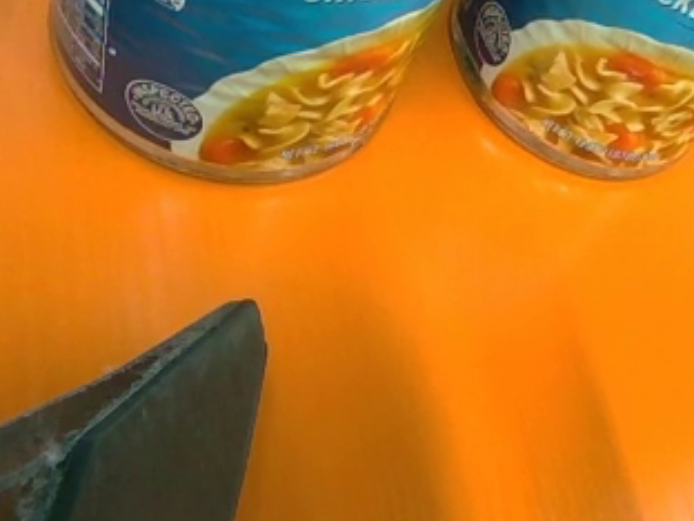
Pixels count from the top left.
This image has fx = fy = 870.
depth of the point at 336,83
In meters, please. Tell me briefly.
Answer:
The estimated depth of the point at 336,83 from the camera is 0.178 meters.
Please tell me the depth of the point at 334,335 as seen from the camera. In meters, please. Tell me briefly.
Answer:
From the viewpoint of this photo, the point at 334,335 is 0.195 meters away.
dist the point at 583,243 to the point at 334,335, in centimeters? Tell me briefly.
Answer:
Straight-line distance, the point at 583,243 to the point at 334,335: 7.5 centimeters.
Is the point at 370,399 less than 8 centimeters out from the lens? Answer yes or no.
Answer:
no
